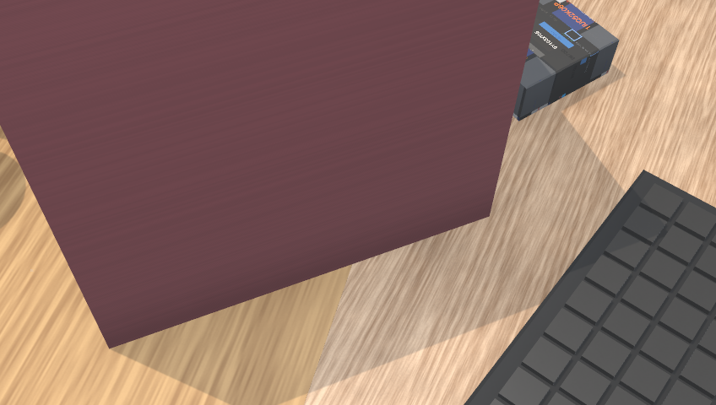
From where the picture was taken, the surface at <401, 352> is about 15.0 inches away.
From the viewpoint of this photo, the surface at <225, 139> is 12.0 inches away.
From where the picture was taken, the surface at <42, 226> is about 16.6 inches away.
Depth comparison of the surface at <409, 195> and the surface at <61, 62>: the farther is the surface at <409, 195>.
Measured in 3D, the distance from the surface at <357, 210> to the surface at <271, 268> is 1.9 inches.
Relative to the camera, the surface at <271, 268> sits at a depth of 15.1 inches.
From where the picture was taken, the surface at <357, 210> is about 14.8 inches away.
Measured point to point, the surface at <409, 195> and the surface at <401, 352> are 2.9 inches apart.
